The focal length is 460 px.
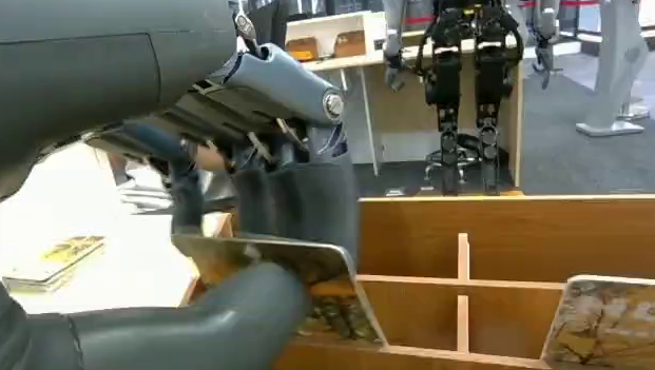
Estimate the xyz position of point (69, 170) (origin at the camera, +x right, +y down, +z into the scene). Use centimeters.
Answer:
(-29.9, -1.7, 50.9)

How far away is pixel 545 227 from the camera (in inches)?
6.29

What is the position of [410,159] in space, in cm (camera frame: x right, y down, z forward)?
(48.5, -14.6, 275.0)

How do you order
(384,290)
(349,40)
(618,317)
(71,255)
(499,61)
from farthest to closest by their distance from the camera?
1. (349,40)
2. (499,61)
3. (71,255)
4. (384,290)
5. (618,317)

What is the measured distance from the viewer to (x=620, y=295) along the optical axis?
9.4 centimetres

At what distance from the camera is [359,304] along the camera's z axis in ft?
0.393

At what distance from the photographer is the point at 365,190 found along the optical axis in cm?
252.5

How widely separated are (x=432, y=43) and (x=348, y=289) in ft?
6.627

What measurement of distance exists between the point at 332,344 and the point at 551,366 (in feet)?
0.195

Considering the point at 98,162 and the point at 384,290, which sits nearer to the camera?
the point at 384,290

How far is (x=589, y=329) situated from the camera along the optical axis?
107mm

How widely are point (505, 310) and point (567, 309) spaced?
4.4 cm

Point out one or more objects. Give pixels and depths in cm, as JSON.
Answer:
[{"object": "patterned card", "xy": [315, 268], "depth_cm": 11.3}]

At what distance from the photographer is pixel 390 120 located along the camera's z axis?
104.11 inches

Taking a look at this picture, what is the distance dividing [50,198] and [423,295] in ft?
1.564

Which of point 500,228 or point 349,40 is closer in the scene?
point 500,228

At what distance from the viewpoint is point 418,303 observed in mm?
151

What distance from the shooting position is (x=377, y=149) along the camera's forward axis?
8.950ft
